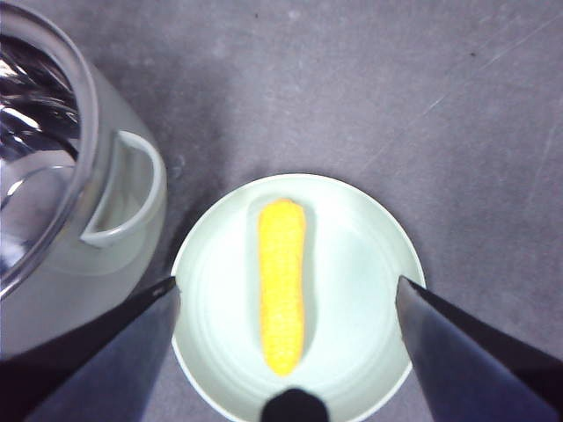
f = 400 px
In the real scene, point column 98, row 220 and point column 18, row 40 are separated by 15.7 centimeters, point to point.
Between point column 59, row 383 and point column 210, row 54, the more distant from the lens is point column 210, row 54.
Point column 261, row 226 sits 31.5 centimeters from the camera.
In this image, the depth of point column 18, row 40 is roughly 28.1 centimeters.
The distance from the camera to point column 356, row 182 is 36.3 centimeters.
